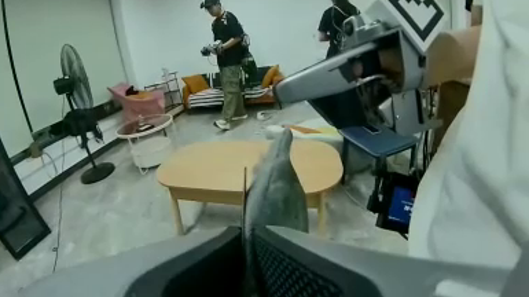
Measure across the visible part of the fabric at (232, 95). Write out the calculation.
Real size ≈ 70.9 cm
Edges: (231, 66), (234, 115)
Apparent size = √((234 - 231)² + (115 - 66)²) = 49 px
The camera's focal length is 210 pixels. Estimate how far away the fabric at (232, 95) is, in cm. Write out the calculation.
Depth = focal length · real size / apparent size = 210 · 70.9 / 49 = 303.9 cm
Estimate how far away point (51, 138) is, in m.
2.081
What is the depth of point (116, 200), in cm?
166.1
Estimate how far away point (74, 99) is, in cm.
192.4
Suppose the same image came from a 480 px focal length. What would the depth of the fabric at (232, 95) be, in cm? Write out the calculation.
Depth = focal length · real size / apparent size = 480 · 70.9 / 49 = 694.5 cm
